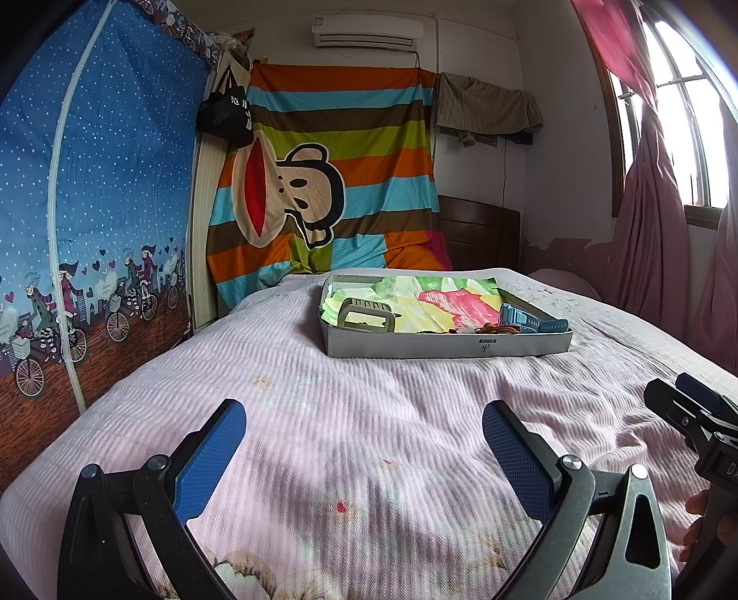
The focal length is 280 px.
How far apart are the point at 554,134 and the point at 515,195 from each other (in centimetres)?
57.1

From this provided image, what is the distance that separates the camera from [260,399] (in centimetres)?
18.8

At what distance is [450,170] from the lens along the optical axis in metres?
1.660

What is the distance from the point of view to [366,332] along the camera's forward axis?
29.0 cm

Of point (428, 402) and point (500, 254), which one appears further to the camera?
point (500, 254)

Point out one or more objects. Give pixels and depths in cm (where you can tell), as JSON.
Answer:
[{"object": "grey-green buckle", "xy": [367, 316], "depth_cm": 33.1}, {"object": "grey tray", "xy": [448, 344], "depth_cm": 30.4}, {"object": "reddish cord", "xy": [498, 329]}, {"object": "pink bedspread", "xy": [346, 406], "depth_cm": 21.4}, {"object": "blue watch", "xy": [524, 316], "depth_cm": 34.5}]

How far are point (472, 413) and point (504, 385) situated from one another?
0.052m

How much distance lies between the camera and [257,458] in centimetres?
14.0

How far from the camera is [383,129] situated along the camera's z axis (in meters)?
1.504

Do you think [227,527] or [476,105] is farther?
[476,105]

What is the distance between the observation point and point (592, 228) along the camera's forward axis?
40.97 inches

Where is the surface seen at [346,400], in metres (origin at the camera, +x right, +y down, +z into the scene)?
(-0.014, 0.063, 0.220)

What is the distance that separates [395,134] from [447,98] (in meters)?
0.489

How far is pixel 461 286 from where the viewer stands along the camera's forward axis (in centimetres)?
53.9

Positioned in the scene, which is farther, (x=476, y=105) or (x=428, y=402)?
(x=476, y=105)

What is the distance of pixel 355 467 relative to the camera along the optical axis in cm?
15.5

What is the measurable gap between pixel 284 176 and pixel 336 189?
0.313m

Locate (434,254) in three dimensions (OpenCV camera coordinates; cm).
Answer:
(39.9, -38.6, 155.5)
